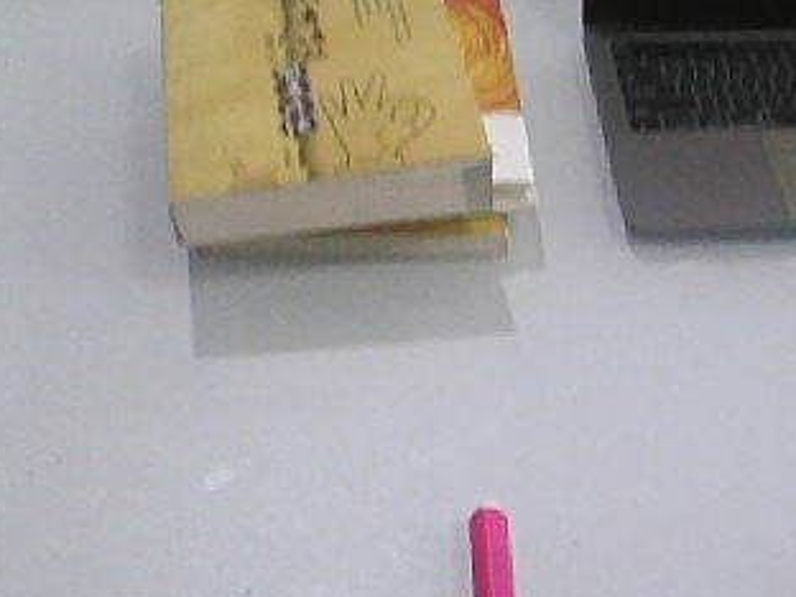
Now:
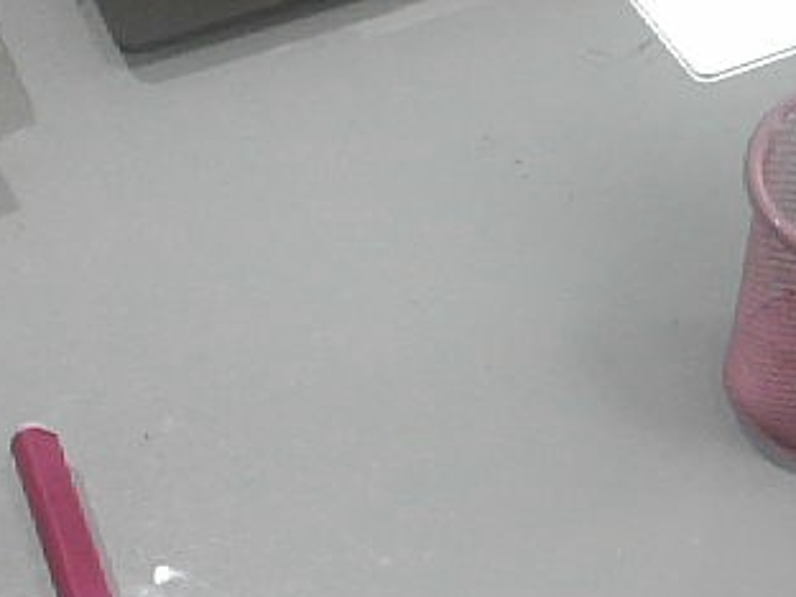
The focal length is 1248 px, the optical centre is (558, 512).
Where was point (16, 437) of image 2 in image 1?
[477, 511]
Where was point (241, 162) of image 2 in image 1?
[705, 344]
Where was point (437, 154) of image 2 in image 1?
out of view
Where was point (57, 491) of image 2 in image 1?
[500, 563]
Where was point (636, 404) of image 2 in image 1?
out of view
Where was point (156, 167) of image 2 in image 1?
[635, 329]
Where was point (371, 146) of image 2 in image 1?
out of view
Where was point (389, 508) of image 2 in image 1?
out of view
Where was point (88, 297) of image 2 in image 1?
[555, 417]
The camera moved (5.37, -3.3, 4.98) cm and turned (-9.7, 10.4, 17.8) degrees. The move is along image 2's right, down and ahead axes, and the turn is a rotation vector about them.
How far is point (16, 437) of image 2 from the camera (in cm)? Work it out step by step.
Same point in image 1: (477, 511)
Lens distortion: small
Without the rotation = (477, 511) rotated by (9.7, -10.4, -17.8) degrees = (215, 360)
Disparity in x = 215 - 16 = 199 px
Pixels from centre = 215 - 558 = -343 px
Depth = (focal length * move right - pixels from centre * move ahead) / disparity = (1248 * 5.37 - (-343) * 4.98) / 199 = (6701.76 - (-1708.14)) / 199 = 8409.9 / 199 = 42.3 cm
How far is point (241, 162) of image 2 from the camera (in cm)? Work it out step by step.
Same point in image 1: (705, 344)
Lens distortion: small
Without the rotation = (705, 344) rotated by (9.7, -10.4, -17.8) degrees = (388, 122)
Disparity in x = 388 - 241 = 147 px
Pixels from centre = 388 - 558 = -170 px
Depth = (focal length * move right - pixels from centre * move ahead) / disparity = (1248 * 5.37 - (-170) * 4.98) / 147 = (6701.76 - (-846.6)) / 147 = 7548.36 / 147 = 51.3 cm
